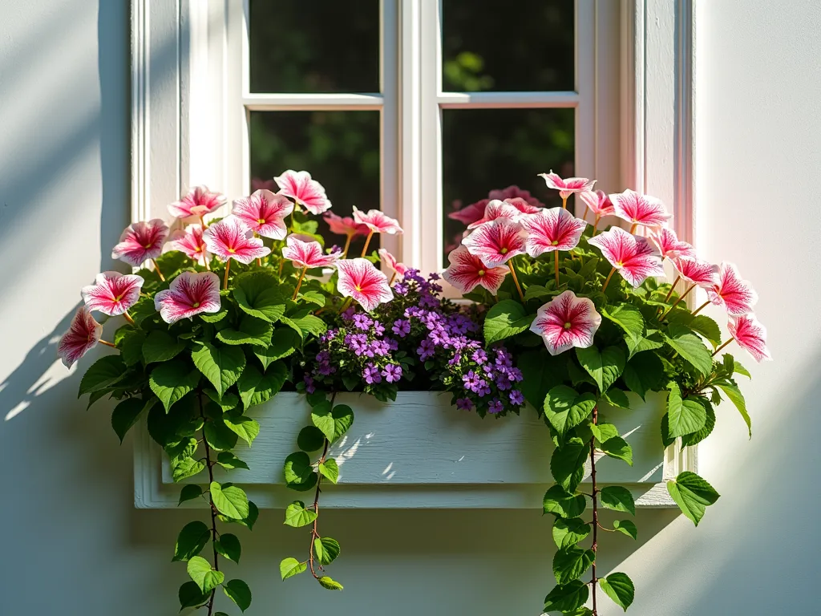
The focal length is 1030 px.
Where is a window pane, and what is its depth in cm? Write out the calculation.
Pixel: (501, 157)
Edges: (443, 186), (573, 121)
Size in the image = √((573 − 443)² + (186 − 121)²) = 145 px
Actual size ≈ 22.3 cm
Depth = focal length × actual size ÷ size in the image = 1030 × 22.3 ÷ 145 = 158.4 cm
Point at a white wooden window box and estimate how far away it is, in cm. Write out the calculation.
Pixel: (426, 457)
Edges: (135, 462), (693, 453)
Size in the image = √((693 − 135)² + (462 − 453)²) = 558 px
Actual size ≈ 74.2 cm
Depth = focal length × actual size ÷ size in the image = 1030 × 74.2 ÷ 558 = 137.0 cm
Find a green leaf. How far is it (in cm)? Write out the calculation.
Pixel: (692, 494)
Edges: (677, 476), (705, 510)
Size in the image = √((705 − 677)² + (510 − 476)²) = 44 px
Actual size ≈ 5.6 cm
Depth = focal length × actual size ÷ size in the image = 1030 × 5.6 ÷ 44 = 131.1 cm
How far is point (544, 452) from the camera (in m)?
1.37
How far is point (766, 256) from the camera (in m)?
1.47
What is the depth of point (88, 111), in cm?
147.6
